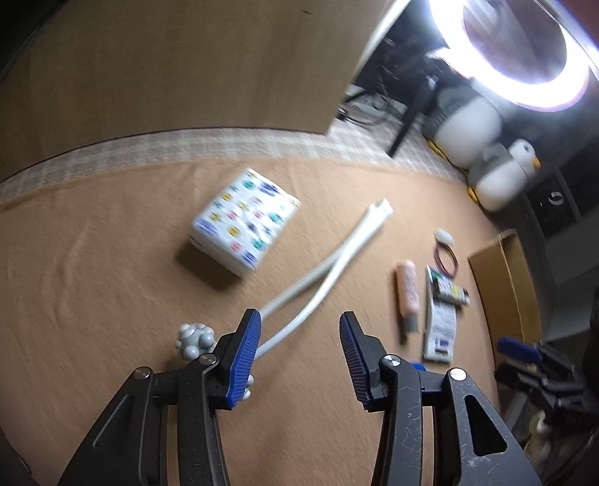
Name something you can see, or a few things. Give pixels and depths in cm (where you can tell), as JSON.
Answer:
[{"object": "tissue pack", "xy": [245, 219], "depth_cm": 15.8}, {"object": "ring lamp", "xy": [524, 56]}, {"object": "tan blanket", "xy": [112, 262], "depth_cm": 13.5}]

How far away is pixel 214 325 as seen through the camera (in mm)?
151

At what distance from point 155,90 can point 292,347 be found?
27.3 cm

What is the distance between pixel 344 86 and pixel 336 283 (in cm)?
23.0

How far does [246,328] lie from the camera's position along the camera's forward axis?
0.10 metres

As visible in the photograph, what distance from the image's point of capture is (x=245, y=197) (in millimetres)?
165

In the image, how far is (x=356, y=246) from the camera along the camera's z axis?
0.22m

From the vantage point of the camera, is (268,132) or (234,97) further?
(268,132)

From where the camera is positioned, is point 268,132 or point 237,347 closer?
point 237,347

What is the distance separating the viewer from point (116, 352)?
0.374 feet

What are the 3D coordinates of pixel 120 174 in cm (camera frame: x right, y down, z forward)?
(-17.4, -7.8, 16.1)

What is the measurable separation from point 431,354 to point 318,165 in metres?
0.24

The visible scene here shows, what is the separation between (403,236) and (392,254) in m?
0.04

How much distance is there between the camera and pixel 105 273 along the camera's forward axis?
0.13m

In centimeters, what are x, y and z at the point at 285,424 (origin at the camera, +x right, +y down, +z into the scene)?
(-1.2, 12.8, 13.8)

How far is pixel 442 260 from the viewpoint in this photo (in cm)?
27.0

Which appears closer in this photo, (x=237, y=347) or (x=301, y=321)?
(x=237, y=347)

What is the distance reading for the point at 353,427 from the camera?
15.2 cm
